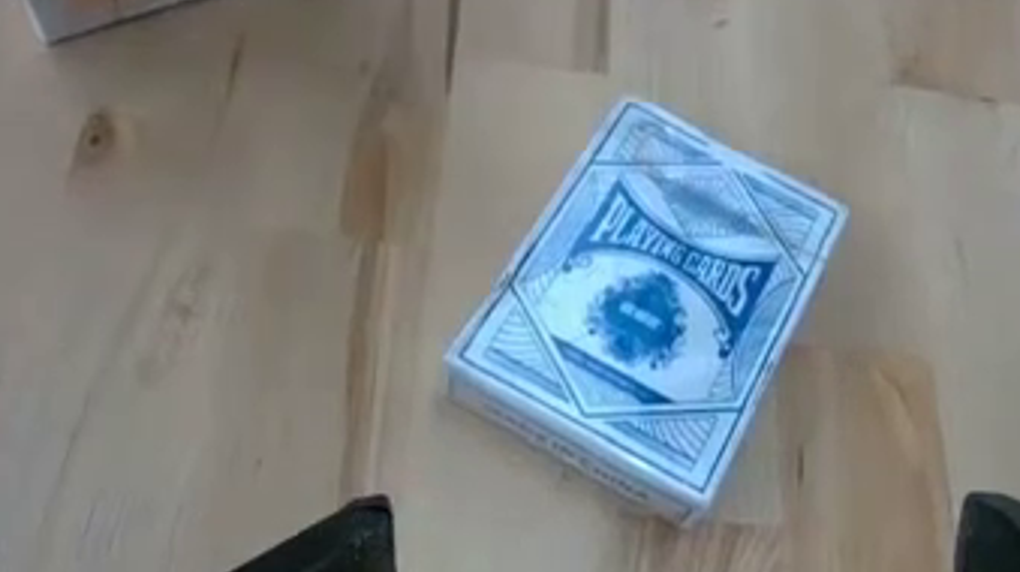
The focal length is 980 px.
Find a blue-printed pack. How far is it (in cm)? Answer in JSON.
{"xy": [618, 350], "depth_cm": 21.8}
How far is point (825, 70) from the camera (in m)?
0.292
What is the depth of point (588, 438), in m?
0.208
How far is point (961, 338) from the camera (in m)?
0.259
